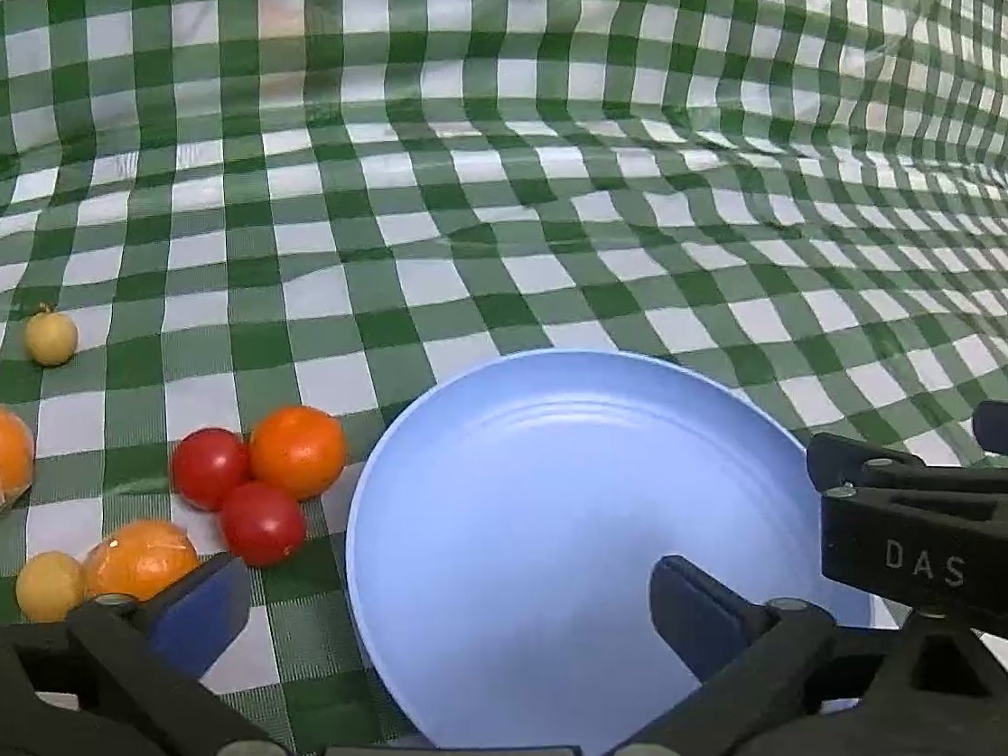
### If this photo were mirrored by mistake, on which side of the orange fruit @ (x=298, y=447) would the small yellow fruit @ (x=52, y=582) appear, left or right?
right

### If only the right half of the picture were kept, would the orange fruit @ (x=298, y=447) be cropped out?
yes

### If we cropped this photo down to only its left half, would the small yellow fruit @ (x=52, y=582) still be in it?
yes

